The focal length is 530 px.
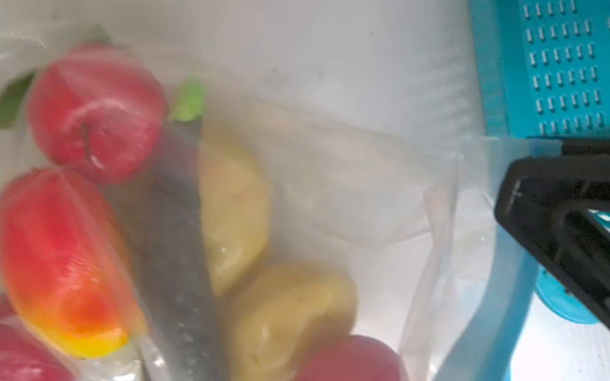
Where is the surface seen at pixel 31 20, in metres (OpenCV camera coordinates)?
(-0.152, -0.091, 0.308)

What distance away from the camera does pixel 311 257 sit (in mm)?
335

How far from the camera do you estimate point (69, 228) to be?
236mm

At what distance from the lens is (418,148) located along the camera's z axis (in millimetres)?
335

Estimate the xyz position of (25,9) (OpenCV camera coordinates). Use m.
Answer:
(-0.155, -0.097, 0.308)

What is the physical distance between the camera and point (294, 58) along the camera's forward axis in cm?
32.4

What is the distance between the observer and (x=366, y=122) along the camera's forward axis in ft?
1.088

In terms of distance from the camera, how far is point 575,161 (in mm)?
109

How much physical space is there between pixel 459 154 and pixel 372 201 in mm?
65

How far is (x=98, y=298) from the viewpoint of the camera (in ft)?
0.786

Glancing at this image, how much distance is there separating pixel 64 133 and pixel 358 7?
0.598 feet

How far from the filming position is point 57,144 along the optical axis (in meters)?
0.249

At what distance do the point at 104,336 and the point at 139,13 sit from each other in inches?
6.73

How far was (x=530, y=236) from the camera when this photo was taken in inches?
4.69

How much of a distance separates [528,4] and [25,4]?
0.309m

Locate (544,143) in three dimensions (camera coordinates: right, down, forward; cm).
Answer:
(5.9, -1.1, 12.1)
